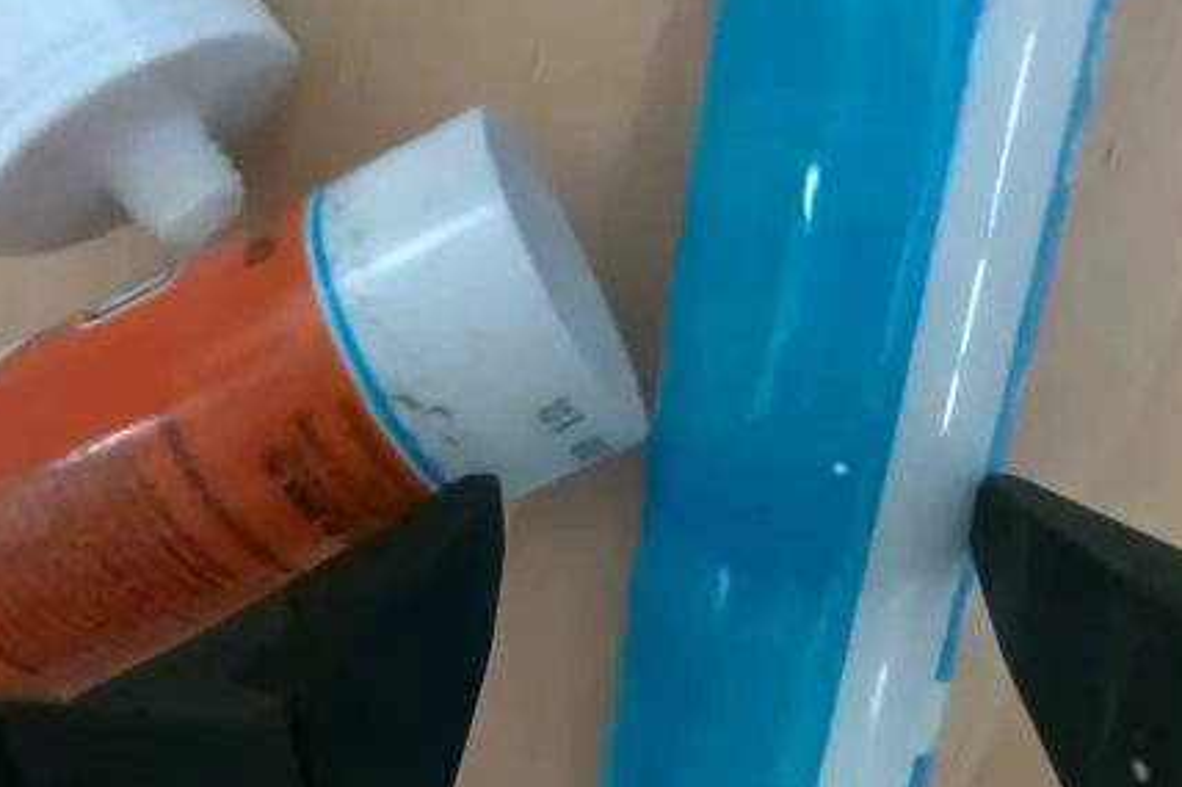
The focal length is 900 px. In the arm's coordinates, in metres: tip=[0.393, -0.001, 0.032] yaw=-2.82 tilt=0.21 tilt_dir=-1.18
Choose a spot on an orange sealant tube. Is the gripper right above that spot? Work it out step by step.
Orange sealant tube: at (374, 354)
Spot straight below the gripper: (728, 534)
Gap right in the image ≈ -0.037 m
Gap up in the image ≈ 0.024 m
Image right, in the arm's axes = (cos(yaw), sin(yaw)) = (cos(-2.82), sin(-2.82)) = (-0.949, -0.316)
Image up, in the arm's axes = (-sin(yaw), cos(yaw)) = (0.316, -0.949)
Move = gap right × image right + gap up × image up = -0.037 × (-0.949, -0.316) + 0.024 × (0.316, -0.949) = (0.043, -0.011) m
Goal = tip + move = (0.393, -0.001) + (0.043, -0.011) = (0.436, -0.012) m
Distance to move = √(0.043² + (-0.011)²) = 0.044 m
Lined up (within 0.02 m)? 0.044 ≥ 0.02, so no
